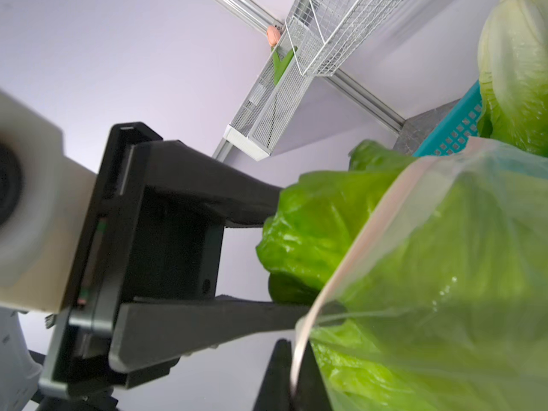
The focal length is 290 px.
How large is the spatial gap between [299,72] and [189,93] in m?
0.293

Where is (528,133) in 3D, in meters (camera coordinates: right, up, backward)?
(0.287, 0.076, -0.306)

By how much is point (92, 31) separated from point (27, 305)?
2.653 ft

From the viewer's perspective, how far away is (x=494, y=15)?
294 mm

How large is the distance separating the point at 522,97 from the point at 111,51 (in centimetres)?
80.7

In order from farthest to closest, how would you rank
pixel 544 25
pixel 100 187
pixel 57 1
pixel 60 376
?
pixel 57 1 → pixel 544 25 → pixel 100 187 → pixel 60 376

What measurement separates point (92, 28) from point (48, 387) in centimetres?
82.8

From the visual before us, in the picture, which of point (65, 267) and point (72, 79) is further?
point (72, 79)

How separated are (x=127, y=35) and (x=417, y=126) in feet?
2.411

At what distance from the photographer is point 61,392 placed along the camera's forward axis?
9.3 centimetres

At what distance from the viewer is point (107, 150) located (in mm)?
120

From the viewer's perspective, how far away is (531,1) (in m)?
0.264

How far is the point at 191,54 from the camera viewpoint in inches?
28.32

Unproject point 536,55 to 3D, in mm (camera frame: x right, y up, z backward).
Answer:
(266, 142, -271)

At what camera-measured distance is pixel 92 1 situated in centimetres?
68.8

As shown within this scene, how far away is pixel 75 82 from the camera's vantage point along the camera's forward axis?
2.262 feet

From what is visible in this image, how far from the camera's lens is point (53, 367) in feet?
0.301

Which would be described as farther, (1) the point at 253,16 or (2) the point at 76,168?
(1) the point at 253,16

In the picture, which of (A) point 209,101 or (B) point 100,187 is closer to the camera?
(B) point 100,187

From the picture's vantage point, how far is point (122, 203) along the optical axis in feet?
0.367

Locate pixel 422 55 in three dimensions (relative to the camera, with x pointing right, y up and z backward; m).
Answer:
(0.305, 0.288, -0.564)

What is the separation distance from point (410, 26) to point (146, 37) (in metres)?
0.603

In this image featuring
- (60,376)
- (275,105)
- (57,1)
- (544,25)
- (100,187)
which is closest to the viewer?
(60,376)
